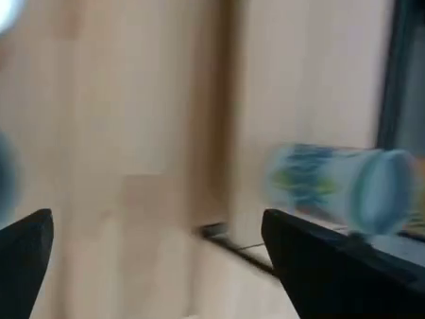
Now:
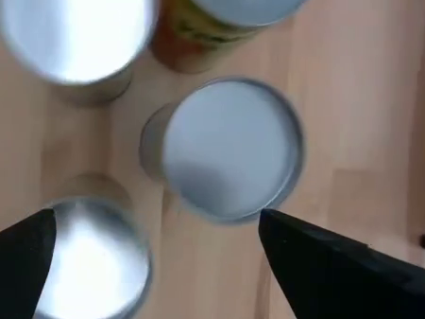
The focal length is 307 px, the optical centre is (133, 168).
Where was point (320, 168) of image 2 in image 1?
[109, 175]
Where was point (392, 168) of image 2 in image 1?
[173, 171]
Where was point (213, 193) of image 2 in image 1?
out of view
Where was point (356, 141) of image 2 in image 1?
[141, 149]
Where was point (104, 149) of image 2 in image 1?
out of view
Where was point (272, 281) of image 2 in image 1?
[70, 286]
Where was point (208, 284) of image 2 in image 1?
hidden
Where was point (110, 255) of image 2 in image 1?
out of view
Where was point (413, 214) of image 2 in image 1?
[191, 209]
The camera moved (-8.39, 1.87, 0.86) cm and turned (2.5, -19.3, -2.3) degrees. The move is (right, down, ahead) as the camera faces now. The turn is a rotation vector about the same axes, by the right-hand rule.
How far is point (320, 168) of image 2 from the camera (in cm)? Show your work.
Match in image 1: (109, 175)
Lens distortion: small
Corrected for the turn = (109, 175) rotated by (-2.5, 19.3, 2.3) degrees = (214, 190)
Shift in x = 214 - 320 = -106 px
Pixels from centre = 214 - 133 = 81 px
Depth = (focal length * move right - pixels from centre * move ahead) / shift = (307 * (-8.39) - 81 * 0.86) / (-106) = (-2575.73 - 69.66) / (-106) = -2645.39 / (-106) = 25.0 cm
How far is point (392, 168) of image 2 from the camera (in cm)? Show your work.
Match in image 1: (173, 171)
Lens distortion: small
Corrected for the turn = (173, 171) rotated by (-2.5, 19.3, 2.3) degrees = (287, 190)
Shift in x = 287 - 392 = -105 px
Pixels from centre = 287 - 133 = 154 px
Depth = (focal length * move right - pixels from centre * move ahead) / shift = (307 * (-8.39) - 154 * 0.86) / (-105) = (-2575.73 - 132.44) / (-105) = -2708.17 / (-105) = 25.8 cm
